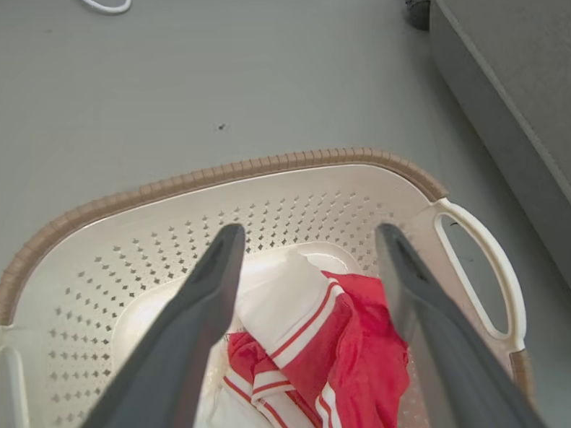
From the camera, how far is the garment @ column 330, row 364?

About 24.0 centimetres.

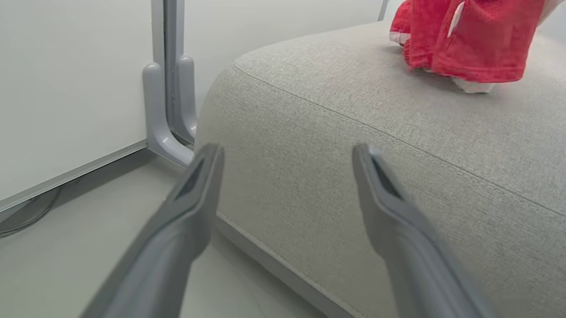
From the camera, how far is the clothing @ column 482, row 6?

About 33.1 centimetres.

